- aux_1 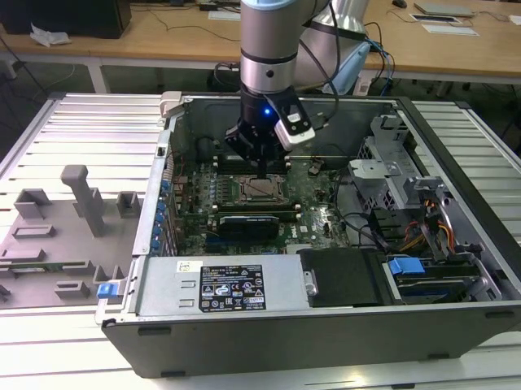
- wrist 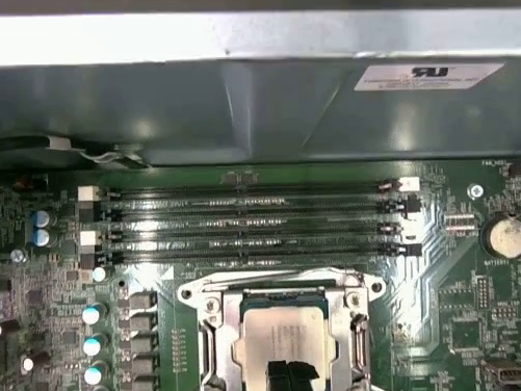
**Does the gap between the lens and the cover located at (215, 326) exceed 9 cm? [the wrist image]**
Yes.

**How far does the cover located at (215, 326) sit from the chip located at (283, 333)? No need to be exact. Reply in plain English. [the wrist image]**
Roughly 3 cm in a straight line.

